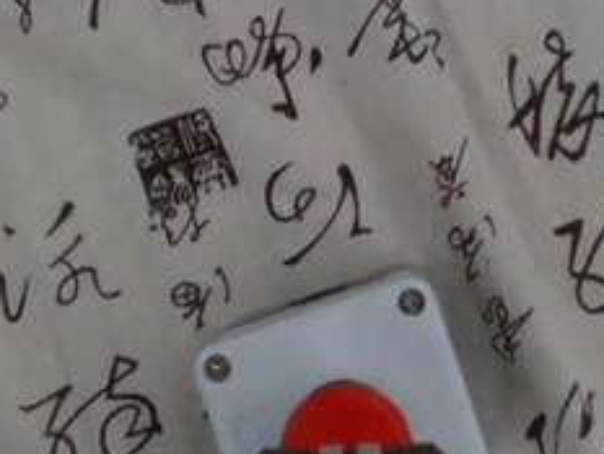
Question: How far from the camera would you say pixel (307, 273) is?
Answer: About 40.0 centimetres.

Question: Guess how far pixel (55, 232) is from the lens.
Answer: About 40.6 centimetres.

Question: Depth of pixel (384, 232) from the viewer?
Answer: About 39.6 centimetres.

